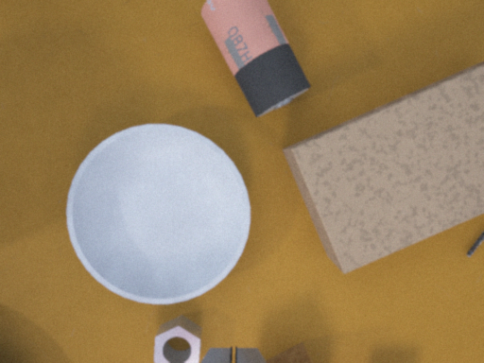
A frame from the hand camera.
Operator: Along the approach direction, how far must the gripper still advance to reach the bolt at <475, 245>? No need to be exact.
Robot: 4 inches.
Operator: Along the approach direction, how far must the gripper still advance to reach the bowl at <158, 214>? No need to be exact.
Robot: 3 inches.
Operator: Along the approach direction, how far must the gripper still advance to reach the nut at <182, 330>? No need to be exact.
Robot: 3 inches.
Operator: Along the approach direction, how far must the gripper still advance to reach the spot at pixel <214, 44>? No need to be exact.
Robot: 4 inches.
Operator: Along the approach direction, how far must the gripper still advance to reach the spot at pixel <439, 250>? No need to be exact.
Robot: 4 inches.
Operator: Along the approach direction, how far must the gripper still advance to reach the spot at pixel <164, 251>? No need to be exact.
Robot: 3 inches.
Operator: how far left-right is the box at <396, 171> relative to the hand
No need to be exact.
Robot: Right: 3 inches.
